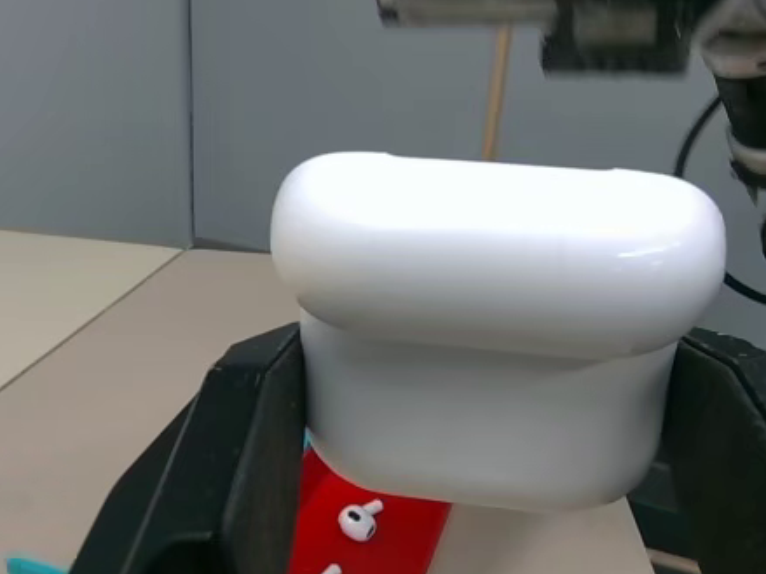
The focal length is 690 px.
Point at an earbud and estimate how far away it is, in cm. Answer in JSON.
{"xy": [355, 520], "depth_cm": 32.1}
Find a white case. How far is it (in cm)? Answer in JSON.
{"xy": [499, 311], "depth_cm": 7.6}
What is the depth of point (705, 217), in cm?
7.8
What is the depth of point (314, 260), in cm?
7.8
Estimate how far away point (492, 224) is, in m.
0.076
